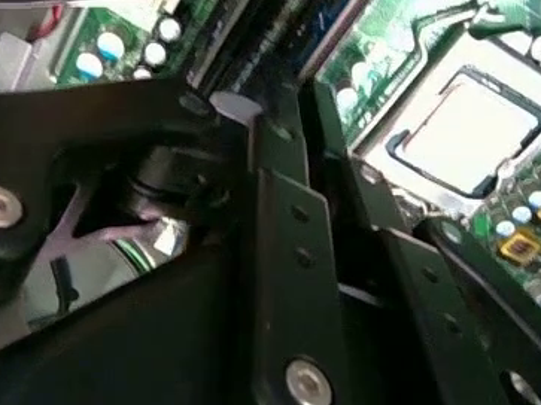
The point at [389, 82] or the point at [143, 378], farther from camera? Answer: the point at [389, 82]
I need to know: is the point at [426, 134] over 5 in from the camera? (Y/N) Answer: Y
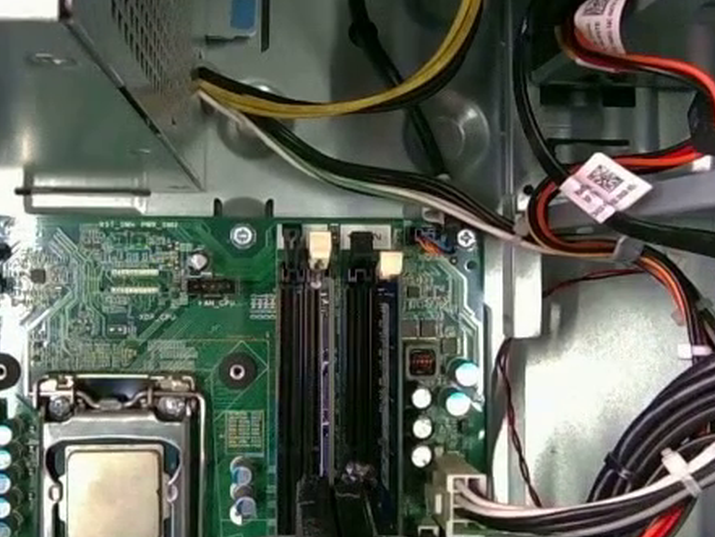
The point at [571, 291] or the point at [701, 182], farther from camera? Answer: the point at [571, 291]
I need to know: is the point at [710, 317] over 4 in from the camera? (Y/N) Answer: Y
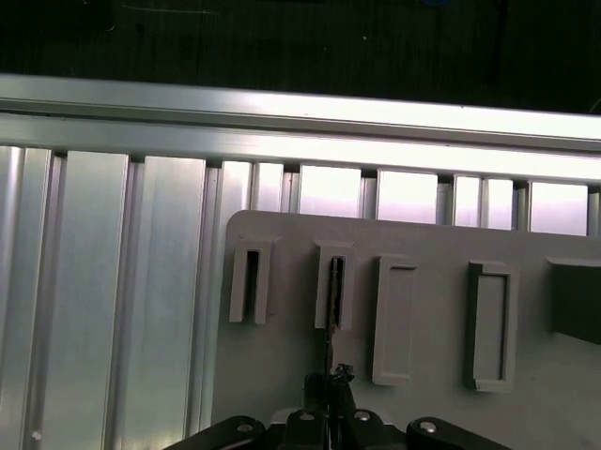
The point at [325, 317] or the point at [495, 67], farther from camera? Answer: the point at [495, 67]
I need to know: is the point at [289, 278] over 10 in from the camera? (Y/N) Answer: N
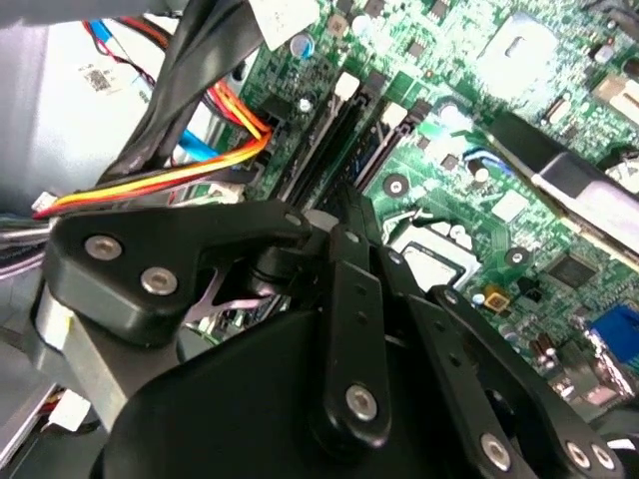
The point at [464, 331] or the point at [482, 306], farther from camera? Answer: the point at [482, 306]
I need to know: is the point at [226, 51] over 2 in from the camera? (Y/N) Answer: Y
